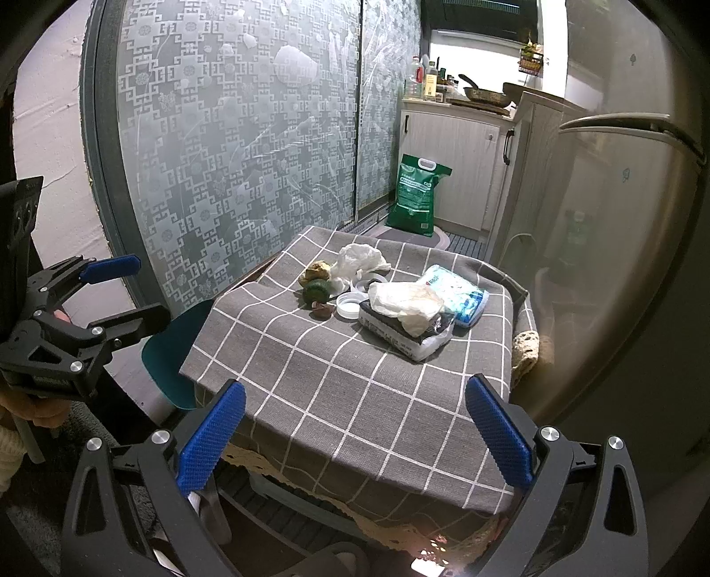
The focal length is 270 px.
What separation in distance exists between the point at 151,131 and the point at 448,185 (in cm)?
137.3

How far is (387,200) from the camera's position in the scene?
155.9 cm

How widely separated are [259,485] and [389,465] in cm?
35.7

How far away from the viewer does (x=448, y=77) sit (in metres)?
1.13

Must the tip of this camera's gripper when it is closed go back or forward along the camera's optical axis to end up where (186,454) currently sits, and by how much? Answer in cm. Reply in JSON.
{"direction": "back", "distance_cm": 6.9}

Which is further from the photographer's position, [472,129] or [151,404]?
[472,129]

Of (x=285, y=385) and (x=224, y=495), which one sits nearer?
(x=285, y=385)

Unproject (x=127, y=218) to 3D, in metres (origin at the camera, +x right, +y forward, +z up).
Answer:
(-0.438, 0.372, 0.157)

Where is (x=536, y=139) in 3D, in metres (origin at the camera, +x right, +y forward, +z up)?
(0.360, 0.377, 0.316)

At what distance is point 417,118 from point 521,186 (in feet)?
3.38

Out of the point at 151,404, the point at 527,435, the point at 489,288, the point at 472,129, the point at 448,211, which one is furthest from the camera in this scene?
the point at 448,211

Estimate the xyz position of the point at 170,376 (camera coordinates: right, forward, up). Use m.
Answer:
(-0.391, 0.466, -0.163)

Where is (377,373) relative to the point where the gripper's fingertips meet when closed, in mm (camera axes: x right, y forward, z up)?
(15, 61, -17)

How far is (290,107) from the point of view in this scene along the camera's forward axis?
0.63 metres

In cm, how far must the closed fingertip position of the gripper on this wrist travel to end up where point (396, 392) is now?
6.4

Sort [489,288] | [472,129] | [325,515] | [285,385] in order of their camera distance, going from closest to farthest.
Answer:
[285,385], [489,288], [325,515], [472,129]

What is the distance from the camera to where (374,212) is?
1.42 meters

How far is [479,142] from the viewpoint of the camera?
1101 millimetres

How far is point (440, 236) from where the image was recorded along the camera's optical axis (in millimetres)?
1437

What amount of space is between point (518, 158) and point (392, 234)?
98.7 cm

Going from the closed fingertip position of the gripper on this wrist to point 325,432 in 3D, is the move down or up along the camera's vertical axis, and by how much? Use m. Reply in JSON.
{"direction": "down", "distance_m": 0.055}

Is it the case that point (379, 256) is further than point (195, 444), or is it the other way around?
point (379, 256)

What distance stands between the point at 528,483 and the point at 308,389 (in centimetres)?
16.3

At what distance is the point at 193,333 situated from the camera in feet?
1.69

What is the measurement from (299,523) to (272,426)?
1.455 ft

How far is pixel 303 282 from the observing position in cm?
27.8

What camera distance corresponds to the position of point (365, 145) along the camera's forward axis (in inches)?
44.61
